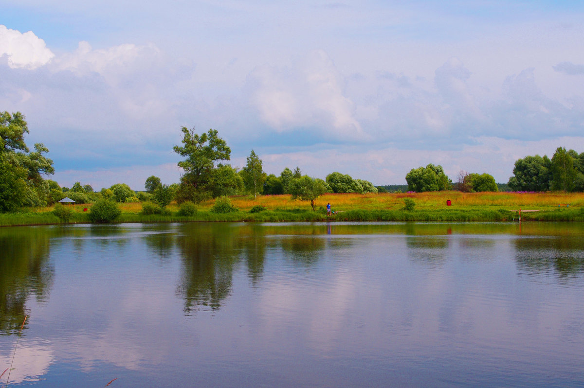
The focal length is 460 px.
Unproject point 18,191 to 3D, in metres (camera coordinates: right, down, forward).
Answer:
(-26.76, -0.26, 45.31)

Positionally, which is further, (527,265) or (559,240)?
(559,240)

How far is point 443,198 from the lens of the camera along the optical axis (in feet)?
175

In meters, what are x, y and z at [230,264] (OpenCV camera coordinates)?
(-2.22, 2.56, 16.84)

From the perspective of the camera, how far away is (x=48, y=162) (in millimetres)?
54875

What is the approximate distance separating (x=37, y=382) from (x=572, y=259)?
58.1ft

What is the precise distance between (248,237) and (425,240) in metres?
10.3

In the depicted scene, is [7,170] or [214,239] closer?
[214,239]

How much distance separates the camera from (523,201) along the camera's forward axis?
48125 millimetres

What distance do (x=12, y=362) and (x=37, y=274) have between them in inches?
350

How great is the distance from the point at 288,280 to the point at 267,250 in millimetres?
7484

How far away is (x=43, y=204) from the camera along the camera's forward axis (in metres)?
52.8

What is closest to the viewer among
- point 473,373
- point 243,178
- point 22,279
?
point 473,373

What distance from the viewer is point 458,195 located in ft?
179

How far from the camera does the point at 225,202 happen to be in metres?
49.1

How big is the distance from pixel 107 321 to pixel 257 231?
23.3 meters

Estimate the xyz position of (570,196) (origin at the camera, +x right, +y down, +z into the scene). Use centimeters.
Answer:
(3039, 24, 5056)

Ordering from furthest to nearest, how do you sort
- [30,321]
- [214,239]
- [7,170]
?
[7,170] → [214,239] → [30,321]

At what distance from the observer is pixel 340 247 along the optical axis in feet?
72.0

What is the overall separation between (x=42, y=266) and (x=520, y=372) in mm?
16263

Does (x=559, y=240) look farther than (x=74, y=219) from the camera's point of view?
No

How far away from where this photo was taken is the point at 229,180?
6272cm

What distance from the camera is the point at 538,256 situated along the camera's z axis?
1808cm
